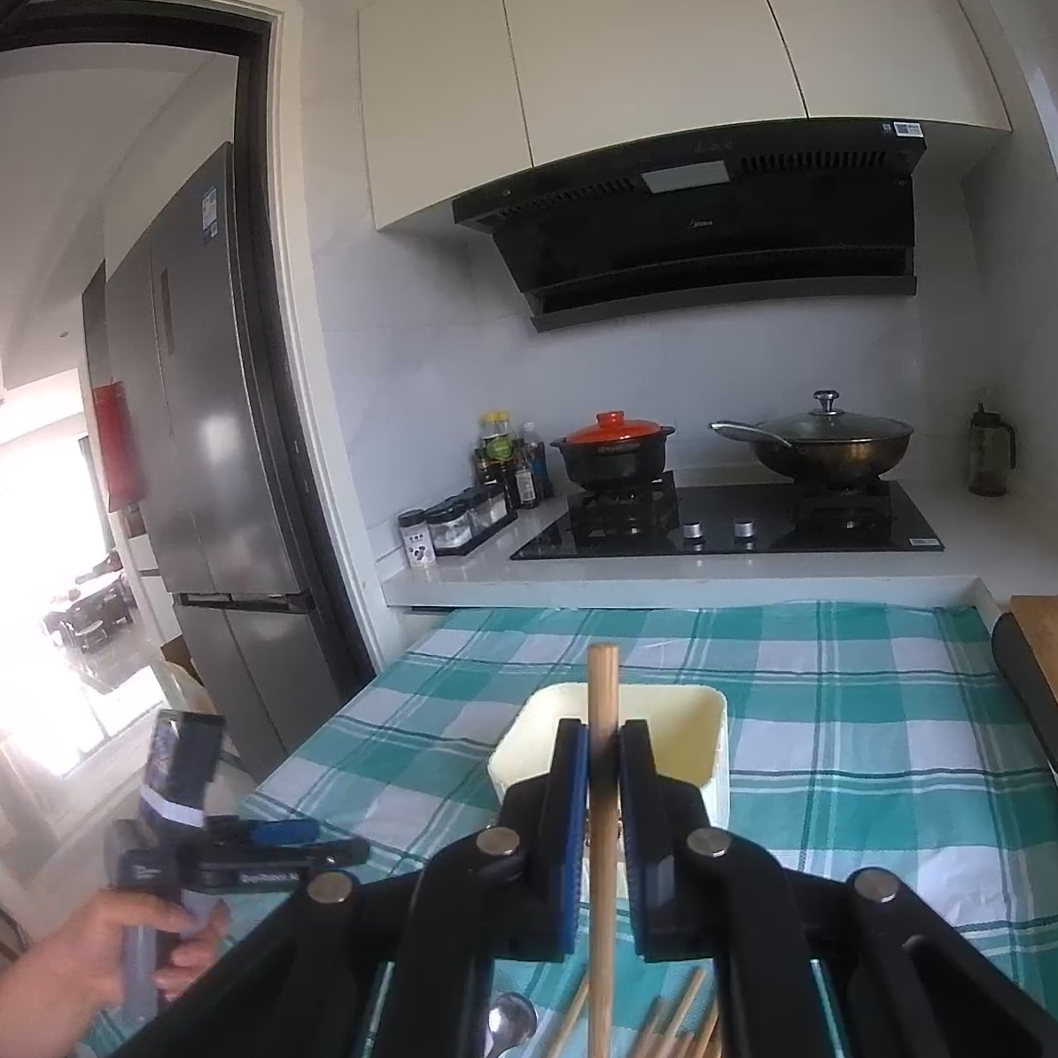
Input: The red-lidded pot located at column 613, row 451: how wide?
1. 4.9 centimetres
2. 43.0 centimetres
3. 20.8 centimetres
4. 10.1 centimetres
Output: 3
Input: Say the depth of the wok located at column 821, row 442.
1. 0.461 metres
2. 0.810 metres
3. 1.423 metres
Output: 2
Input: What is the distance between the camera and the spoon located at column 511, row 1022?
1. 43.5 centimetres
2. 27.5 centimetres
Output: 2
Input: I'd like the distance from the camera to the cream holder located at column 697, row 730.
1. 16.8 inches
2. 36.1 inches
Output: 1
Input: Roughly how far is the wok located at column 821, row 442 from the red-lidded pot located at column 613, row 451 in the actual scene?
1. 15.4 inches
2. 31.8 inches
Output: 1
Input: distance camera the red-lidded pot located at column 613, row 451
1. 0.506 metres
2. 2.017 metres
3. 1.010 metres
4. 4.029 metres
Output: 3
